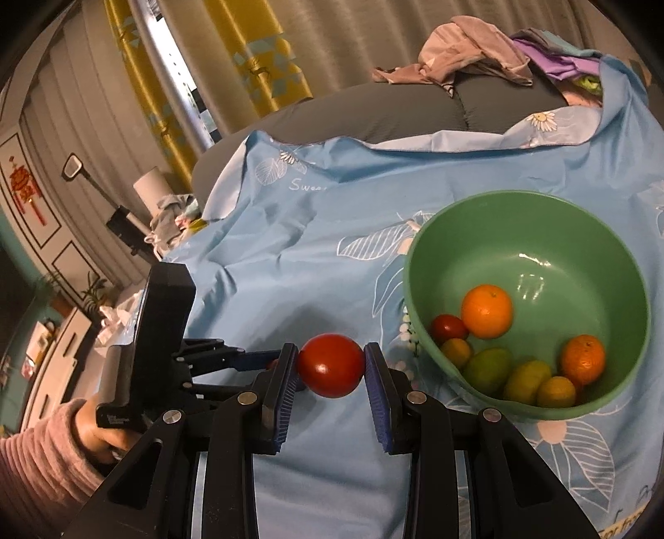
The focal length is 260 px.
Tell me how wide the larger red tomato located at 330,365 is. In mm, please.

31 mm

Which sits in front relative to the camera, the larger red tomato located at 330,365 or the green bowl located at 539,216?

the larger red tomato

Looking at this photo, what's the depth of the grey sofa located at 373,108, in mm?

454 mm

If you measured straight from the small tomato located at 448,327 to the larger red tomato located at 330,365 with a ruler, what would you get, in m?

0.127 m

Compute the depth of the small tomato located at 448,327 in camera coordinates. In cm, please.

19.0 cm

